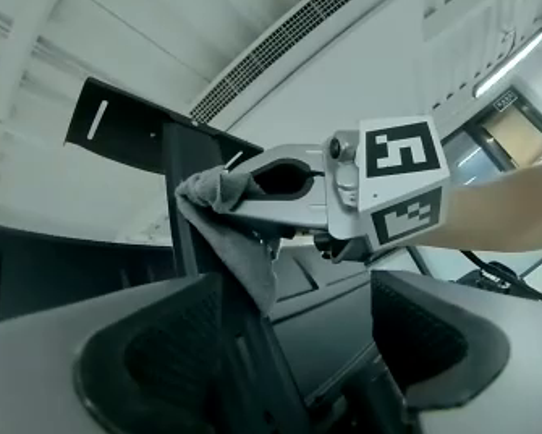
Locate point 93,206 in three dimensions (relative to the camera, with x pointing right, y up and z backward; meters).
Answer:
(-1.569, 0.027, -1.968)

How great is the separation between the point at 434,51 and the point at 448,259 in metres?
2.590

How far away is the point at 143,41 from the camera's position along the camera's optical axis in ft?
3.238

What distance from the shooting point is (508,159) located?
7.889 ft

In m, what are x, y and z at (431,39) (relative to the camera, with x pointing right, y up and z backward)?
(1.208, 1.290, -1.285)

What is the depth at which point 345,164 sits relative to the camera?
191 mm

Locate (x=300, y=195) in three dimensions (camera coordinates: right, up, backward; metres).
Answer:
(0.024, 0.018, -0.204)

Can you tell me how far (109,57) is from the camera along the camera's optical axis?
998mm

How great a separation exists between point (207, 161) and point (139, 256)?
145mm

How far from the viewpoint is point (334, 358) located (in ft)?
1.186

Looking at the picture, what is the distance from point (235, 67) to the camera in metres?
1.090

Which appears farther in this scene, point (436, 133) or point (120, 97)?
point (120, 97)

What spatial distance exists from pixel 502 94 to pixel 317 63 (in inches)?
129.09

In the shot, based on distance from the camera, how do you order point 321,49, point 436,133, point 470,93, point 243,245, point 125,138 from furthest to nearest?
point 470,93
point 321,49
point 125,138
point 243,245
point 436,133

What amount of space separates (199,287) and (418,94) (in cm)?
307.7

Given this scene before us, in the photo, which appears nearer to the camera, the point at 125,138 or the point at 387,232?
the point at 387,232

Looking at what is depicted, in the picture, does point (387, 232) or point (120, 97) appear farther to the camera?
point (120, 97)

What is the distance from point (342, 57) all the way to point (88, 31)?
1.362m

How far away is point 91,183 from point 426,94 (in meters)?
3.521

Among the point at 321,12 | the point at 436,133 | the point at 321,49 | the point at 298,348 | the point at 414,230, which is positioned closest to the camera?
the point at 436,133

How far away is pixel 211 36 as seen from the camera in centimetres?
108.6

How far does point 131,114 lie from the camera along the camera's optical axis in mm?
247

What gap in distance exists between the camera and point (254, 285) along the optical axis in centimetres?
21.2
